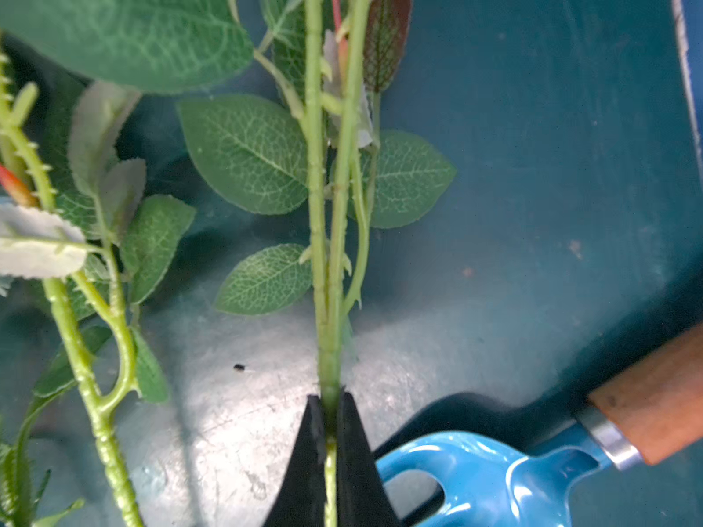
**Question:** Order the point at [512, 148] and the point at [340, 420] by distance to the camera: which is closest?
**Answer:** The nearer one is the point at [340, 420].

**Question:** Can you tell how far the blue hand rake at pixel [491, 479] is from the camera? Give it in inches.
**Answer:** 4.9 inches, roughly.

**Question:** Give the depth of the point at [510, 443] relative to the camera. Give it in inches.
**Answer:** Roughly 5.1 inches.

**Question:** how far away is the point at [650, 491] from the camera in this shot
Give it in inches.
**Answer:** Roughly 5.4 inches from the viewpoint.

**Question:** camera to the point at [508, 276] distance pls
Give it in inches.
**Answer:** Its depth is about 4.6 inches.

